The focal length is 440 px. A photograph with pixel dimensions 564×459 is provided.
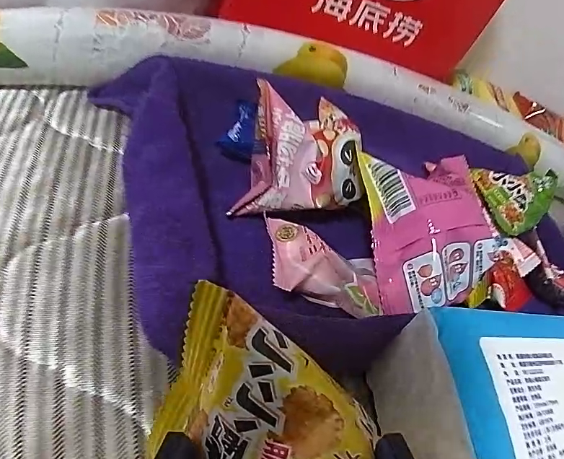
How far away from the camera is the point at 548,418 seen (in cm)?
15.0

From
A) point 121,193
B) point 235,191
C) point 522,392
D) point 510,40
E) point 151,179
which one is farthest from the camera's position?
point 510,40

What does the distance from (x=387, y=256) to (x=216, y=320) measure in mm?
124

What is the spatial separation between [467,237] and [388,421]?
0.101m

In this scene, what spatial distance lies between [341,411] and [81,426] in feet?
0.332

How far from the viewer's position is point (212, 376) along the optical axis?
0.107 meters

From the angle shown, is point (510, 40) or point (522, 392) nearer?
point (522, 392)

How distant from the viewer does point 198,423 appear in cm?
10.2

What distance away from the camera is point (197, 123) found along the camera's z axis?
27.9cm

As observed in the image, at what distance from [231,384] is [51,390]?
91 mm

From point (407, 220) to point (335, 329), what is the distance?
77mm

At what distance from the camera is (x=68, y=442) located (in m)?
0.136

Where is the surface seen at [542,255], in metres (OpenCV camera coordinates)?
(0.189, 0.010, 0.285)

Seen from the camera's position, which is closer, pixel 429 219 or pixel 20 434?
pixel 20 434

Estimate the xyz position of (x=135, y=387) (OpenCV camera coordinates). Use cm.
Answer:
(-5.9, 6.1, 16.2)

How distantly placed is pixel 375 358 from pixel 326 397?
89mm

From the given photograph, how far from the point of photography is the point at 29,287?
6.86 inches

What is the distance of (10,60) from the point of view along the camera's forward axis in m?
0.238

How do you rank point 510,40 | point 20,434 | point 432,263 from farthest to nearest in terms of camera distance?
point 510,40 > point 432,263 > point 20,434

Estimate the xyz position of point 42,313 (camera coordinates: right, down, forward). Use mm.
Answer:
(-103, 31, 168)

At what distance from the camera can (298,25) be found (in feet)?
1.119

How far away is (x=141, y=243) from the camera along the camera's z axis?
164 mm

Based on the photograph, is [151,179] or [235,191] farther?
[235,191]
